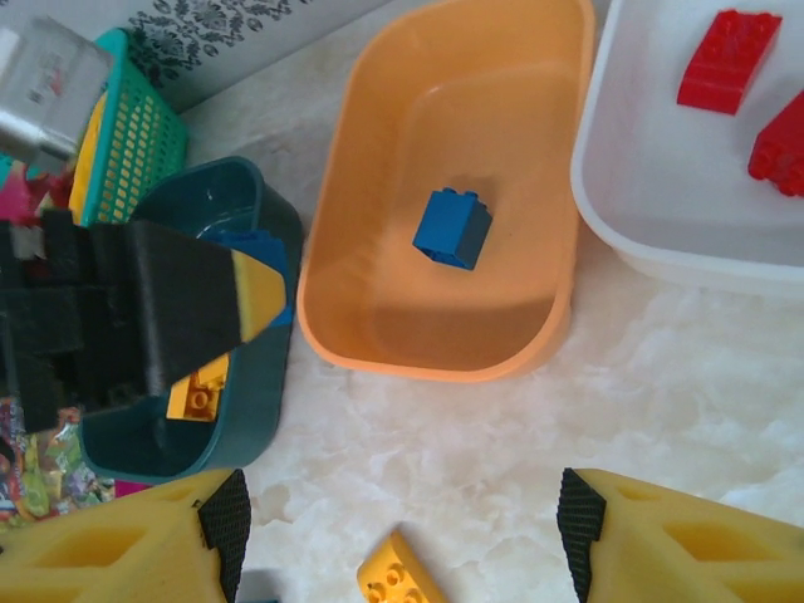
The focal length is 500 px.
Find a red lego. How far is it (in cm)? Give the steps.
Position in the image: (726, 62)
Opposite edges: (700, 44), (756, 74)
Apparent span = √((756 - 700)² + (74 - 44)²) = 64 px
Real span ≈ 3.4 cm
Depth = focal length · real span / apparent span = 500 · 3.4 / 64 = 26.6 cm
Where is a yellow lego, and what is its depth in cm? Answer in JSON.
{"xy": [392, 577], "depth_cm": 27.6}
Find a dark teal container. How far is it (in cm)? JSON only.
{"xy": [132, 445], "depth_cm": 39.9}
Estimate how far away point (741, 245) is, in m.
0.25
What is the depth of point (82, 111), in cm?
17.1
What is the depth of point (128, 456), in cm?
38.3
